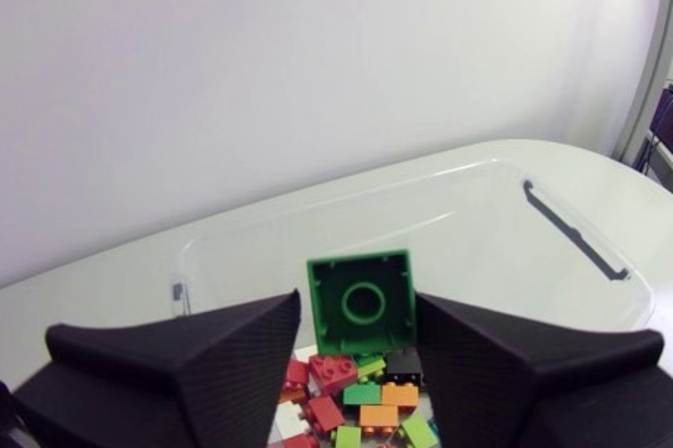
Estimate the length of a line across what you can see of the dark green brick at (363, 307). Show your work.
True size ≈ 3.0 cm
Opposite edges: (357, 257), (369, 353)
Size in pixels = √((369 - 357)² + (353 - 257)²) = 97 px
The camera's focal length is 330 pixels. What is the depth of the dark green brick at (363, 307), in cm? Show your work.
Depth = focal length × true size / size in pixels = 330 × 3.0 / 97 = 10.2 cm
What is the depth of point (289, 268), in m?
0.227
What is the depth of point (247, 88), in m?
0.393
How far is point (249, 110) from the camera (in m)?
0.414
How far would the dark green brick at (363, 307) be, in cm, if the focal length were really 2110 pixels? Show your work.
Depth = focal length × true size / size in pixels = 2110 × 3.0 / 97 = 65.3 cm
